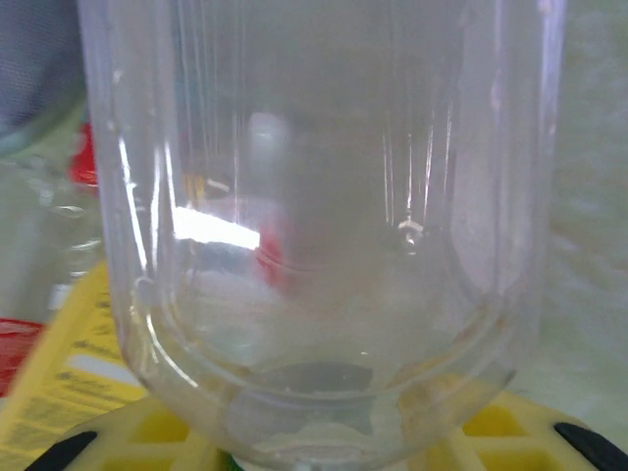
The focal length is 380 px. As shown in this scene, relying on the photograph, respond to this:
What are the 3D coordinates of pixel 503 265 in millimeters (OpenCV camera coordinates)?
(119, 19, 242)

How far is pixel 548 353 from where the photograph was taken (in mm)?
216

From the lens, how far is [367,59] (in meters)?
0.315

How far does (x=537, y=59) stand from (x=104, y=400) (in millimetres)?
368

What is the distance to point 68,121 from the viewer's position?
35.4 cm

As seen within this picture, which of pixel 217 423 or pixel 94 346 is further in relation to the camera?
pixel 94 346

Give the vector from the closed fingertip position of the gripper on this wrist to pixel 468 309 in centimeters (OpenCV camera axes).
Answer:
(9.2, 0.9, 14.2)

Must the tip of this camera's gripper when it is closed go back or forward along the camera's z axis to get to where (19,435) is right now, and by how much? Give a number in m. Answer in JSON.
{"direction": "forward", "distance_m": 0.084}

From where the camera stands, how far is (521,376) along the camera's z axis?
214 millimetres

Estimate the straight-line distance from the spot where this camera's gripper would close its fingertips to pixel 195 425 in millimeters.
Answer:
35

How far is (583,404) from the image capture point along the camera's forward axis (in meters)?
0.204

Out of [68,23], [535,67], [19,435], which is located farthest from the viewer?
[68,23]

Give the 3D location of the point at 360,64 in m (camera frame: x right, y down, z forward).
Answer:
(0.036, -0.142, 0.315)

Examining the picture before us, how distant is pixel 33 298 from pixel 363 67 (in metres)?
0.318

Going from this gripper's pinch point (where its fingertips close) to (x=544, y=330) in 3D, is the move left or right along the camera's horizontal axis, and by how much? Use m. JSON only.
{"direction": "right", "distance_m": 0.130}

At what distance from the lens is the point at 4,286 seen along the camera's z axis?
300 mm

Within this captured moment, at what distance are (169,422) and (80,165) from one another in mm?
244

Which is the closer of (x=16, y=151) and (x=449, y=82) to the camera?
(x=449, y=82)

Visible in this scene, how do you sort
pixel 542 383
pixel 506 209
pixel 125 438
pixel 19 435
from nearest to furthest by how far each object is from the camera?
1. pixel 125 438
2. pixel 19 435
3. pixel 542 383
4. pixel 506 209

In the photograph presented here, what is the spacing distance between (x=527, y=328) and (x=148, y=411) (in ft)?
0.741

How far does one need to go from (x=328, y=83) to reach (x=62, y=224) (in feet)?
0.812

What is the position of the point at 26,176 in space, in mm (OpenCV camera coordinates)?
(-260, -54, 339)

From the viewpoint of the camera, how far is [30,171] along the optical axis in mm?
340

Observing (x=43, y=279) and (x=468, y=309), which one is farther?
(x=43, y=279)

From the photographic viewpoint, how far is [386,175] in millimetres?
277

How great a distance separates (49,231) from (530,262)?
1.194ft

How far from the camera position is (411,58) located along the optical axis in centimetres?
30.9
